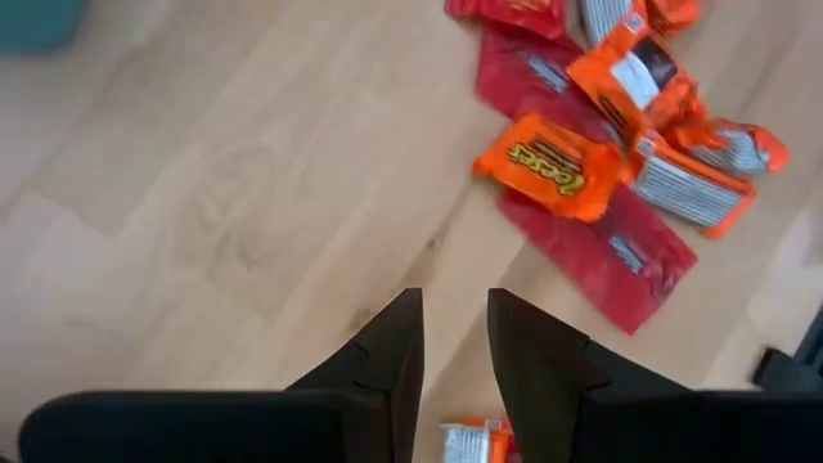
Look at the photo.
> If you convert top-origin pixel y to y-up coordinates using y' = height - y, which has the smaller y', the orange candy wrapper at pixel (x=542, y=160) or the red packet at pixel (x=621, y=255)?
the red packet
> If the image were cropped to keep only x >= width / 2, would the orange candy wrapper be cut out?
no
